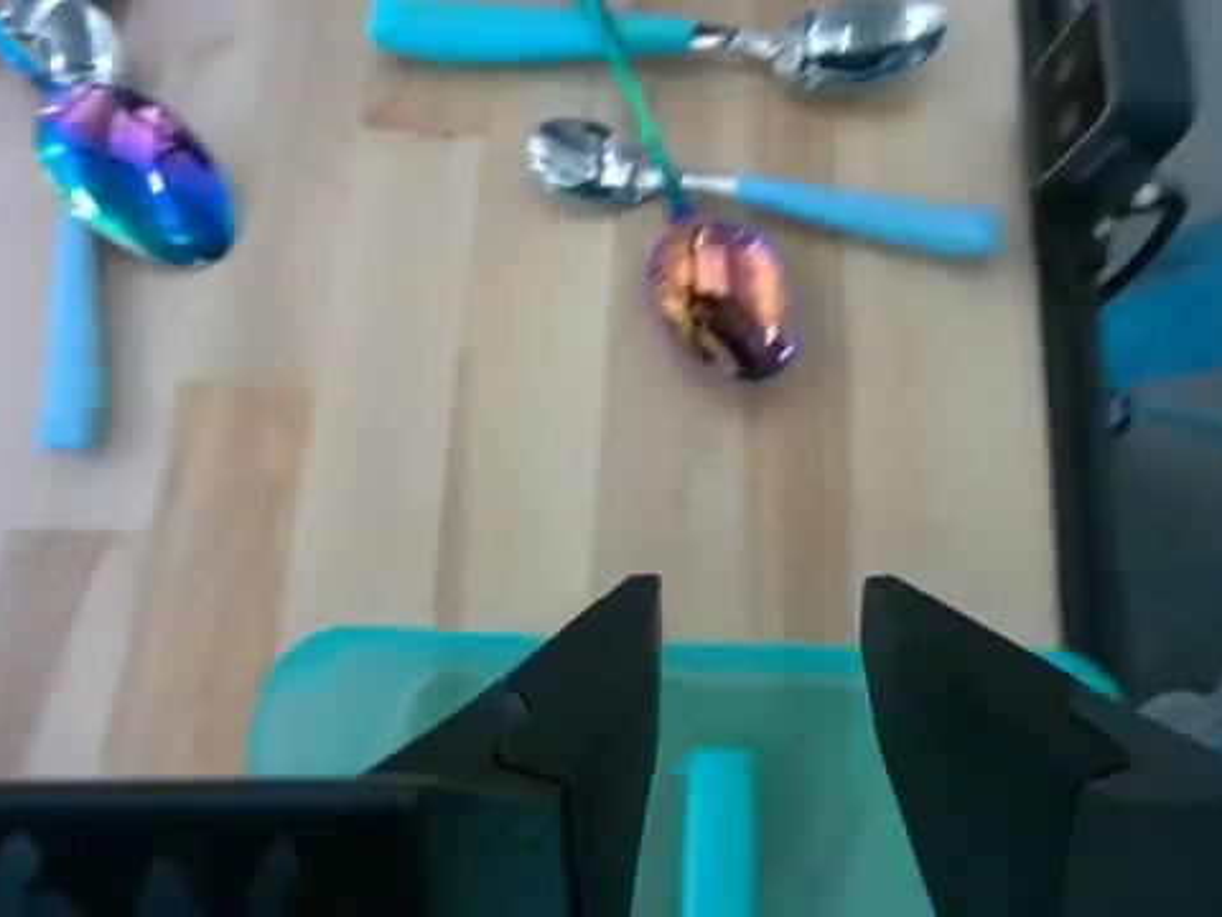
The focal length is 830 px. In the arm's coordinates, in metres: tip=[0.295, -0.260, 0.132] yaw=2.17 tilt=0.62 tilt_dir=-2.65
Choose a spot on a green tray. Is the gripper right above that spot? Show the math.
Green tray: at (380, 714)
Where the gripper would land: (692, 655)
Error right in the image ~ -0.090 m
Error up in the image ~ -0.016 m
Image right, in the arm's axes = (cos(yaw), sin(yaw)) = (cos(2.17), sin(2.17)) = (-0.564, 0.826)
Image up, in the arm's axes = (-sin(yaw), cos(yaw)) = (-0.826, -0.564)
Move = error right * image right + error up * image up = -0.090 * (-0.564, 0.826) + (-0.016) * (-0.826, -0.564) = (0.064, -0.065) m
Target = tip + move = (0.295, -0.260) + (0.064, -0.065) = (0.359, -0.325) m
Distance to move = sqrt(0.064**2 + (-0.065)**2) = 0.091 m
Lined up (within 0.02 m)? 0.091 >= 0.02, so no
